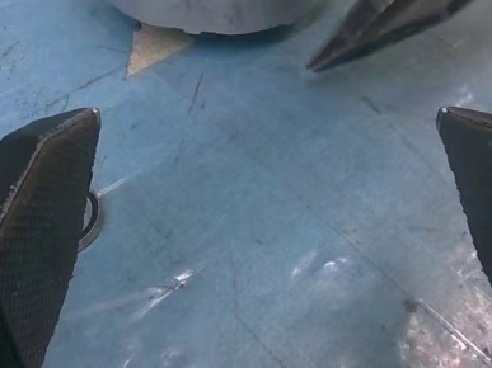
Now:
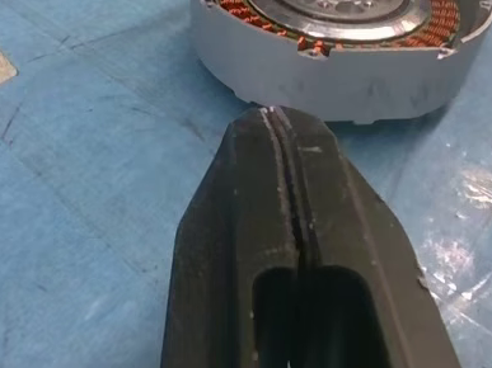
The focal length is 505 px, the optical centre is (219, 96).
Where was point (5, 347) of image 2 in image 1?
[236, 287]
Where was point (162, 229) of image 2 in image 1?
[355, 195]
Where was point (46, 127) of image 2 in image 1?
[231, 93]
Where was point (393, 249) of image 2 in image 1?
on the gripper
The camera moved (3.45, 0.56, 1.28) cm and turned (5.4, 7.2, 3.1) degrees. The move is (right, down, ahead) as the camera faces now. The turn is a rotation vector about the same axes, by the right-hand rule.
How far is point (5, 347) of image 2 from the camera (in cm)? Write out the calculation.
Match in image 1: (236, 287)
Lens distortion: too large to triangulate
Depth by eye ≈ 9.8 cm
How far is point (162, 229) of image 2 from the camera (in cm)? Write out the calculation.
Match in image 1: (355, 195)
Lens distortion: small
Without the rotation = (355, 195) rotated by (-5.4, -7.2, -3.1) degrees = (297, 236)
Disparity in x = 297 - 162 = 135 px
Pixels from centre = 297 - 219 = 78 px
Depth = (focal length * move right - pixels from centre * move ahead) / disparity = (505 * 3.45 - 78 * 1.28) / 135 = (1742.25 - 99.84) / 135 = 1642.41 / 135 = 12.2 cm
